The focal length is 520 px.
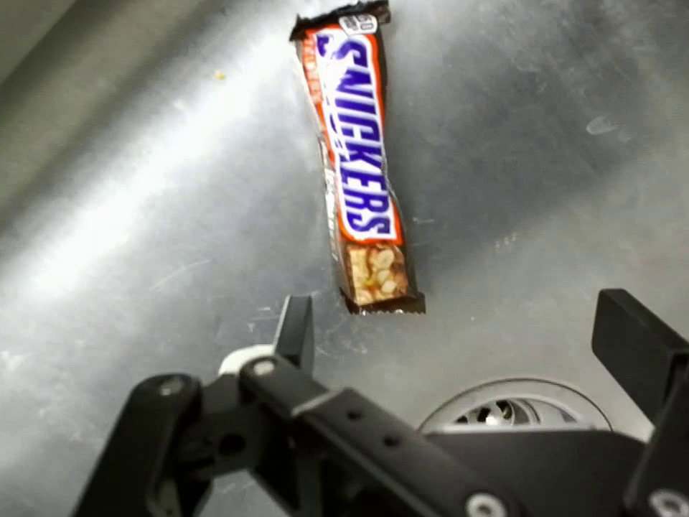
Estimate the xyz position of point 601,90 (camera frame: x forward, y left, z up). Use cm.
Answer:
(20.8, -10.3, 6.7)

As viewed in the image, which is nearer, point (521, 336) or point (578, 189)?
point (578, 189)

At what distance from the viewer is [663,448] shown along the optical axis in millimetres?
78

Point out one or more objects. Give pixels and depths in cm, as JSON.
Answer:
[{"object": "candy bar", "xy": [358, 136], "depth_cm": 19.5}, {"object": "round drain", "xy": [522, 388], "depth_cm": 25.6}]

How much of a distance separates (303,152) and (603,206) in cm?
13.1

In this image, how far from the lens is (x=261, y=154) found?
213 mm

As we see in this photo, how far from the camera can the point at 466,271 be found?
23.4 cm

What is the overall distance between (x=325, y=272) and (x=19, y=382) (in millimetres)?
146

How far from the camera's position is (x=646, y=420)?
0.864 feet

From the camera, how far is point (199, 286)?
23.1 centimetres

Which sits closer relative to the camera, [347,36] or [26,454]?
[347,36]

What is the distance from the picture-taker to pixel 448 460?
0.254ft

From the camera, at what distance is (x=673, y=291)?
0.784ft

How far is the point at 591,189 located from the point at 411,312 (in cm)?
9.4

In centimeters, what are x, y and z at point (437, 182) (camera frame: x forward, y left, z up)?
(22.0, -3.9, 3.2)

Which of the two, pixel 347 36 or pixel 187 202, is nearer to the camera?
pixel 347 36

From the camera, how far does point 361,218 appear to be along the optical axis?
0.205 metres

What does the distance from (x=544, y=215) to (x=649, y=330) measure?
106mm
